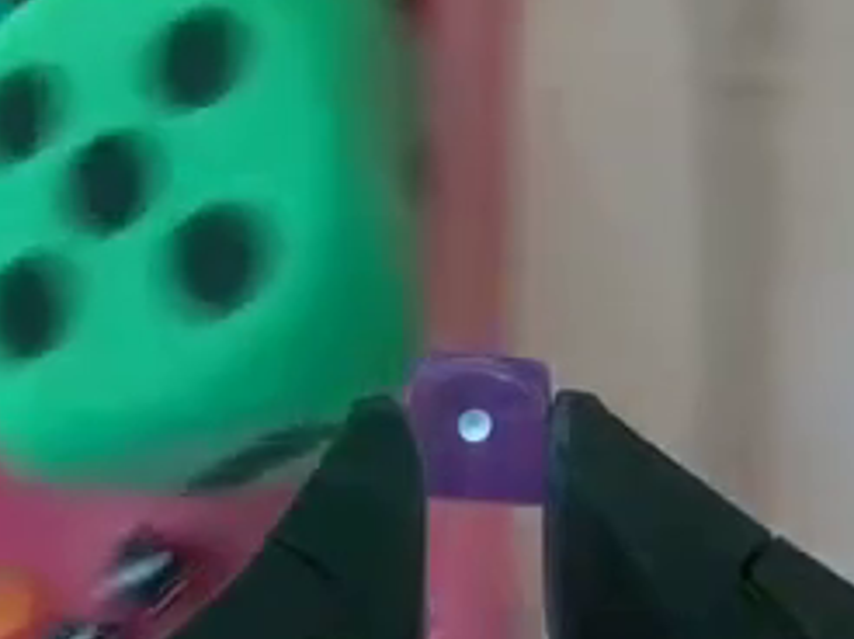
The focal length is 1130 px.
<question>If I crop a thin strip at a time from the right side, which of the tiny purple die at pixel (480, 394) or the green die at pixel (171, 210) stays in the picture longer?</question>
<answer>The green die</answer>
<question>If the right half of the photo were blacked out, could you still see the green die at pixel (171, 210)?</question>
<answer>Yes</answer>
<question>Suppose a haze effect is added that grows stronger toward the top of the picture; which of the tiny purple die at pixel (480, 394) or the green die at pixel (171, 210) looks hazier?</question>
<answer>The green die</answer>
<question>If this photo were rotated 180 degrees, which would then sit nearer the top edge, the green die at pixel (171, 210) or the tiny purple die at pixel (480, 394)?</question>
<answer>The tiny purple die</answer>
